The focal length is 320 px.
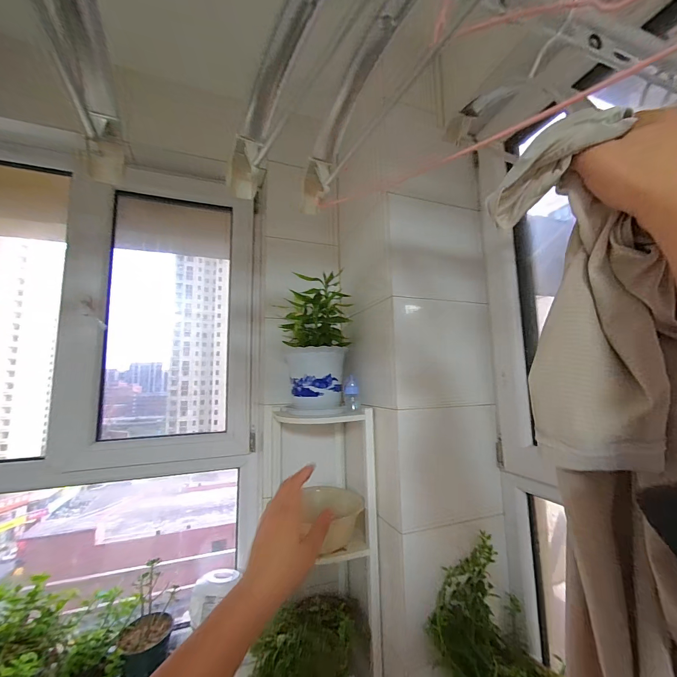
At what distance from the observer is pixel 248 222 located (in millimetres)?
1272

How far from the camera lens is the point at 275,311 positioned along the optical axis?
1.160 meters

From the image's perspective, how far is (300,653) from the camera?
2.714 ft

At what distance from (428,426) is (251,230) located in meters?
0.975

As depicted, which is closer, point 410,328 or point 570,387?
point 570,387

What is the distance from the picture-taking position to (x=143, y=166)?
1200 mm

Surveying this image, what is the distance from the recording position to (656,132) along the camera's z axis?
22.5cm

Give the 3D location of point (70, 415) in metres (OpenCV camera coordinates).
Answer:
(-0.877, 0.251, 1.056)

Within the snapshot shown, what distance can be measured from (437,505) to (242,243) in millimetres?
1122

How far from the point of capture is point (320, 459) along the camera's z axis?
112.5 centimetres

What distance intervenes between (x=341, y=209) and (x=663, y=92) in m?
0.915

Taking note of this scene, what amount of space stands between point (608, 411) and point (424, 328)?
648mm

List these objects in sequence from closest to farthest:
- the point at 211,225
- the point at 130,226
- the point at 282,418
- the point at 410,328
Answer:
the point at 410,328 → the point at 282,418 → the point at 130,226 → the point at 211,225

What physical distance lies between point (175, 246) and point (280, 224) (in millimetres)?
512

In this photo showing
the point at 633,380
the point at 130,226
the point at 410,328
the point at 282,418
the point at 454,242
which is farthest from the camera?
the point at 130,226

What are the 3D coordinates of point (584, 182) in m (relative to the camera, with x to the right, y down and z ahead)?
(0.193, -0.123, 0.253)

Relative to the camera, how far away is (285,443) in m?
1.095

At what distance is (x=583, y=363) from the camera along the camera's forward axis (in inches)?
9.91

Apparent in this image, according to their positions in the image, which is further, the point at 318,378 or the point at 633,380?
the point at 318,378

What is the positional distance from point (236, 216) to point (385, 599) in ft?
4.448

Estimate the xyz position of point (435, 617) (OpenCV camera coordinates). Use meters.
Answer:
(0.237, 0.683, 0.789)

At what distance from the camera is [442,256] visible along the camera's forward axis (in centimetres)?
96.1
